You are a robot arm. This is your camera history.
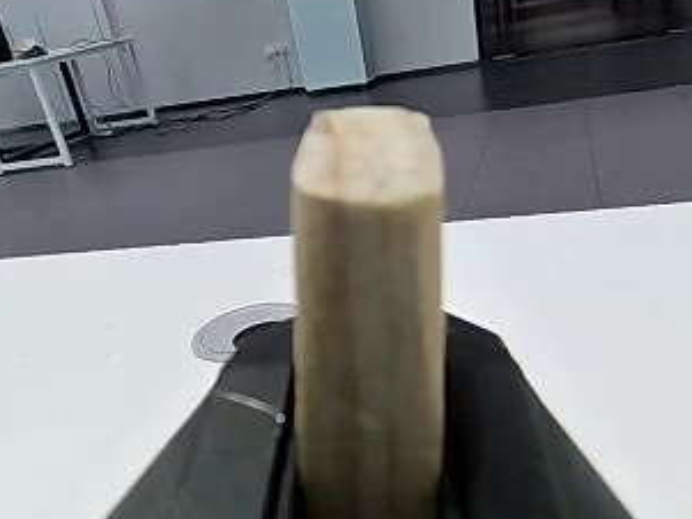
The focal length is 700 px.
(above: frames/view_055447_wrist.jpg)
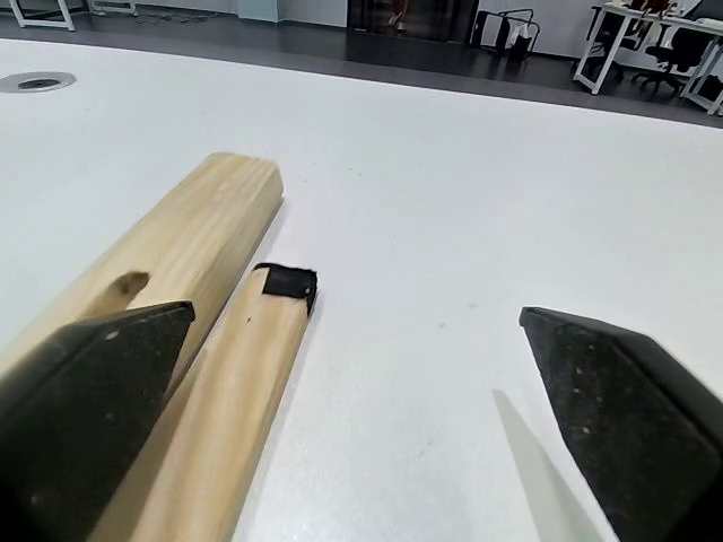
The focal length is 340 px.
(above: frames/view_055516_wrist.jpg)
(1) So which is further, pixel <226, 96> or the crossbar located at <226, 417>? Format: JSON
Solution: {"result": "pixel <226, 96>"}
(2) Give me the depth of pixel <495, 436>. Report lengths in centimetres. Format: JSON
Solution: {"result_cm": 10.7}
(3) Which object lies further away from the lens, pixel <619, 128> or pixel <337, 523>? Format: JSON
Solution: {"result": "pixel <619, 128>"}
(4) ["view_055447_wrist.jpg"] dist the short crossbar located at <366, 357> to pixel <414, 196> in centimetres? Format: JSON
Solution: {"result_cm": 1.3}
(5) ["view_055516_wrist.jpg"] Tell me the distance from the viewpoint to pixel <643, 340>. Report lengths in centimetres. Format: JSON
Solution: {"result_cm": 6.4}
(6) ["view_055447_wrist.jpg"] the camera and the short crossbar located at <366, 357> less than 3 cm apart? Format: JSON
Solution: {"result": false}
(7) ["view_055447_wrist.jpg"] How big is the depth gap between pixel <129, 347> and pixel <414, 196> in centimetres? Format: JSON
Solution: {"result_cm": 30.4}
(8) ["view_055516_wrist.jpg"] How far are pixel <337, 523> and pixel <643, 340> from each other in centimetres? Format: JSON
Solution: {"result_cm": 7.9}
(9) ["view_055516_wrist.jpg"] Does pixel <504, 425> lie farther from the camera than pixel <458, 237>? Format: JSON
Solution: {"result": false}
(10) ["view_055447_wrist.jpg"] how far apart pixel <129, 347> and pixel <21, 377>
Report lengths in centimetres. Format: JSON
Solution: {"result_cm": 5.2}
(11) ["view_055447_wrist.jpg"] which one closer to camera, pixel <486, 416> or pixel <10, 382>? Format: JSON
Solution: {"result": "pixel <486, 416>"}
